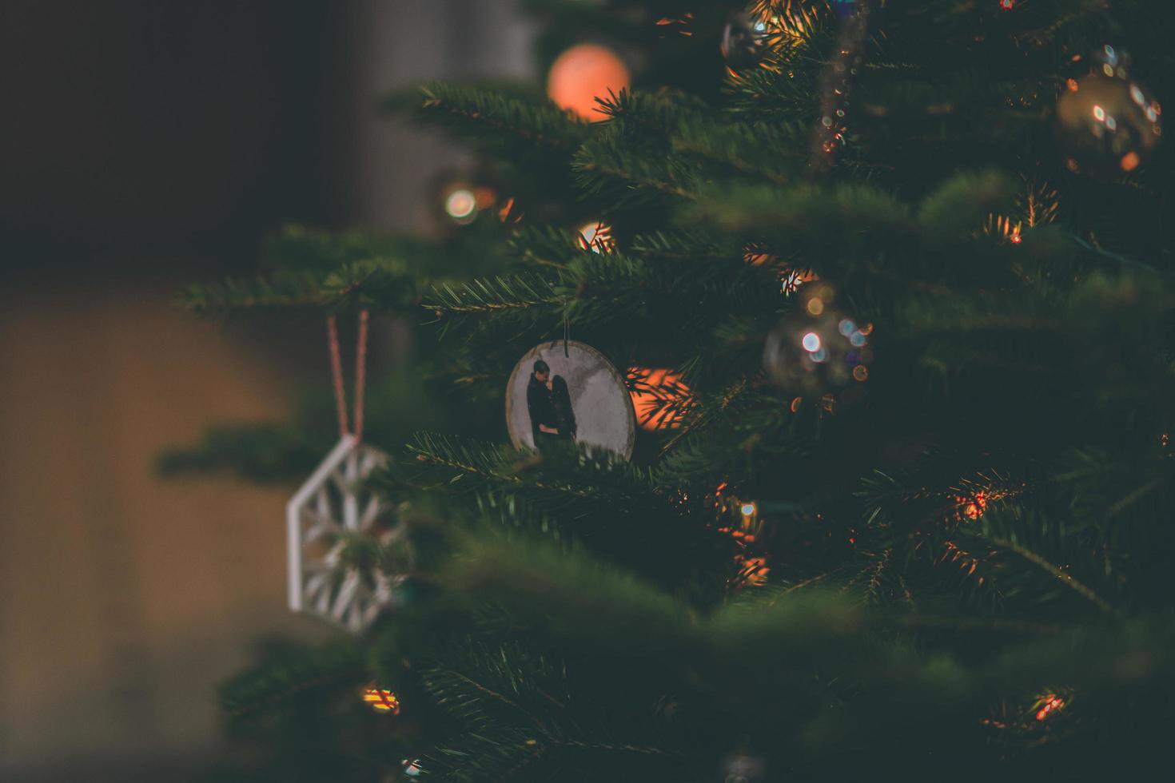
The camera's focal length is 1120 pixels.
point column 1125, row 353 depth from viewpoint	11.6 inches
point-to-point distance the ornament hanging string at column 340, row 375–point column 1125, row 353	12.4 inches
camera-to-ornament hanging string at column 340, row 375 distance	19.2 inches
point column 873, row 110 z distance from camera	13.6 inches
